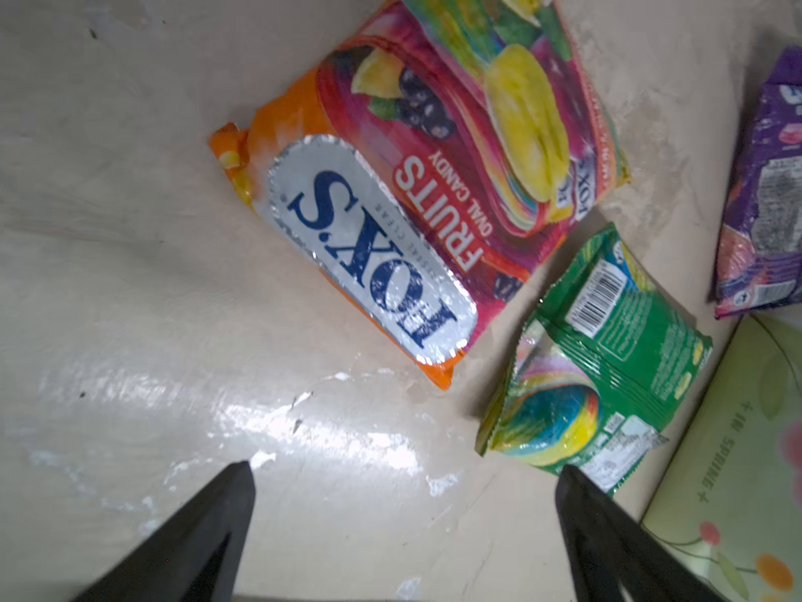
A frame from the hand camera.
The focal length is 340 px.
How far is the green packet at (606, 364) from where the fingertips are in inches?
5.7 in.

Find: distance between gripper tips and the purple packet at (800, 161). Report lengths in inches.
12.2 in.

